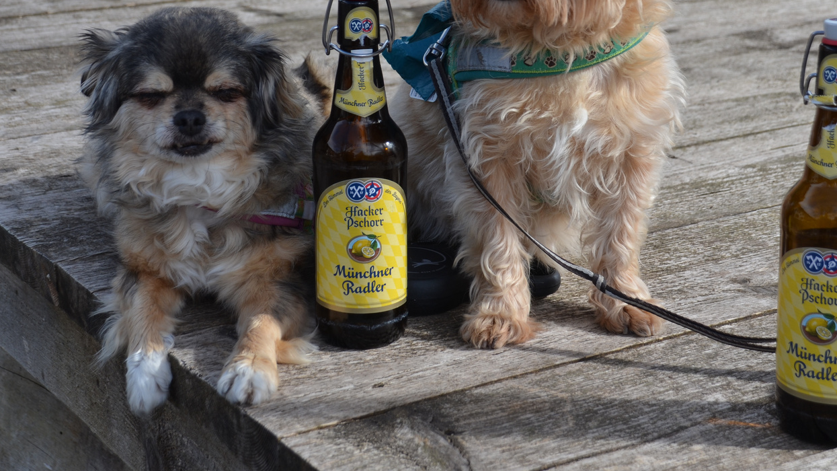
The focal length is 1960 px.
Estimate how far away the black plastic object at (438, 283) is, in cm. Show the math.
Edges: (432, 241), (432, 314)
Real span ≈ 5.5 cm
Span in the image = 314 - 241 = 73 px
Depth = focal length · real span / span in the image = 1960 · 5.5 / 73 = 147.7 cm
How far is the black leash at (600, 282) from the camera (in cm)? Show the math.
Edges: (429, 45), (746, 349)
Real span ≈ 32.2 cm
Span in the image = √((746 - 429)² + (349 - 45)²) = 439 px
Depth = focal length · real span / span in the image = 1960 · 32.2 / 439 = 143.8 cm
